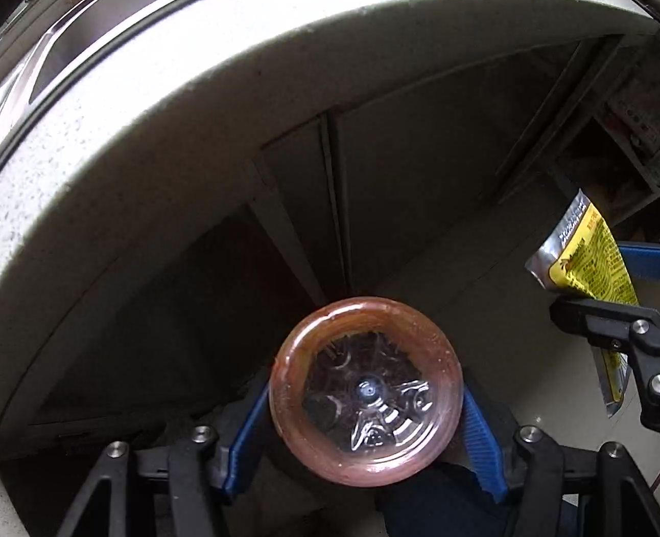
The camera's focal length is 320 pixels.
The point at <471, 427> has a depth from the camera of 2.9 inches.
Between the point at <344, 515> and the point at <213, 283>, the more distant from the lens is the point at <344, 515>.
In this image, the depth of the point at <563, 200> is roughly 32.3 inches.
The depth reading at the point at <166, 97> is 3.2 inches.
